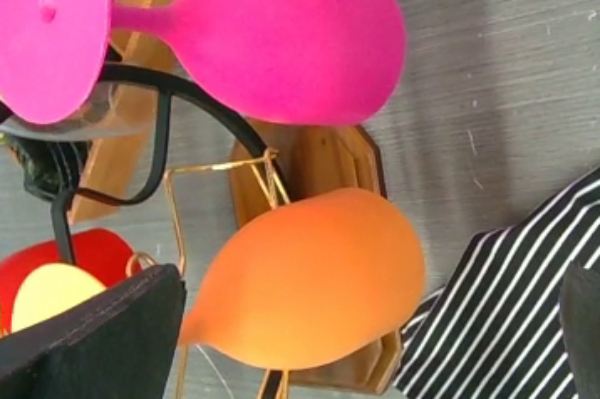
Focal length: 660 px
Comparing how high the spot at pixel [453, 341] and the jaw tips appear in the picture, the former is lower.
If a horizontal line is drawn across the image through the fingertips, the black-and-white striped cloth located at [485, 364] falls below it.
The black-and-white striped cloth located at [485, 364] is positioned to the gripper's right.
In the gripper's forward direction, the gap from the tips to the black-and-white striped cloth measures 4.1 inches.
